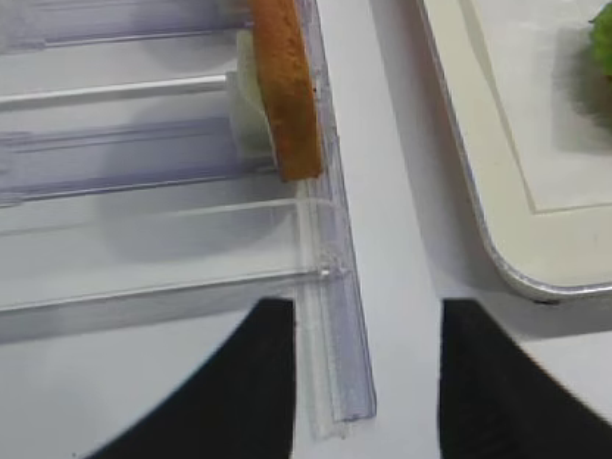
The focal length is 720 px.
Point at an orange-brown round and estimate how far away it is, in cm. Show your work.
Location: (280, 62)
Edges: (254, 67), (306, 58)
Span in pixels = √((306 - 254)² + (67 - 58)²) = 53 px
True span ≈ 1.9 cm
Depth = focal length · true span / span in pixels = 720 · 1.9 / 53 = 25.8 cm
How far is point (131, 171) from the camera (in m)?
0.347
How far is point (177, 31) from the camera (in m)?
0.401
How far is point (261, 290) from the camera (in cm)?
31.2
